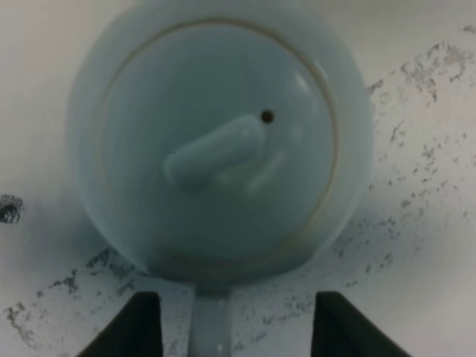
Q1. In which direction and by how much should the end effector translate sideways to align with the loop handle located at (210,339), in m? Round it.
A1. Maybe 0.01 m to the left.

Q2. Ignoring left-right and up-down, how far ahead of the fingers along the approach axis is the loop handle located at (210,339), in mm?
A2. 39 mm or so.

